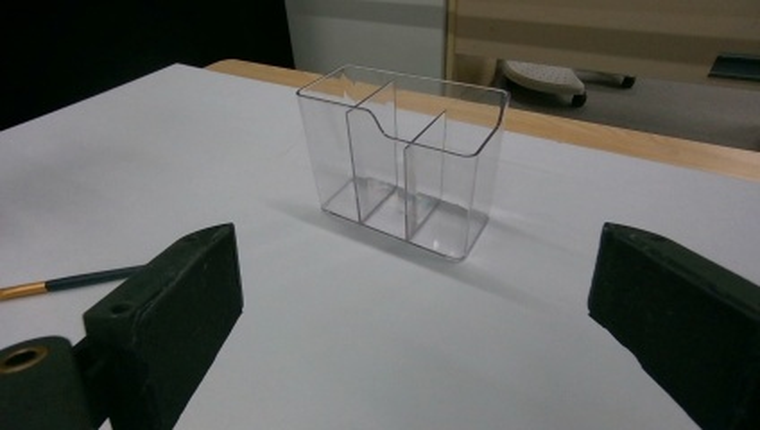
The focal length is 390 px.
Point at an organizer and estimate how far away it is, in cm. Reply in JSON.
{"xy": [414, 189], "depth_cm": 24.7}
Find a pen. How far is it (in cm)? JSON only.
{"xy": [94, 278], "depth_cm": 27.2}
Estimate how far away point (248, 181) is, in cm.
35.9
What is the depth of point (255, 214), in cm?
32.2
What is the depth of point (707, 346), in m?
0.066
